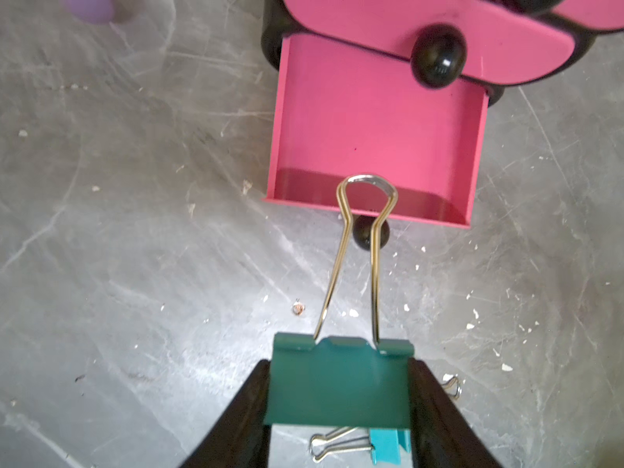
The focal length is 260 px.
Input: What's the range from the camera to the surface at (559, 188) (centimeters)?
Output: 28.4 centimeters
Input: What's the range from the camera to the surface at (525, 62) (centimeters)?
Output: 15.3 centimeters
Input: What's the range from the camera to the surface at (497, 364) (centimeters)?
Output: 27.4 centimeters
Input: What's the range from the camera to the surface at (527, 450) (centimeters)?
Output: 28.8 centimeters
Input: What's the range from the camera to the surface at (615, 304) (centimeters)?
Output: 31.2 centimeters
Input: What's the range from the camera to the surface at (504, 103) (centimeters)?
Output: 26.4 centimeters
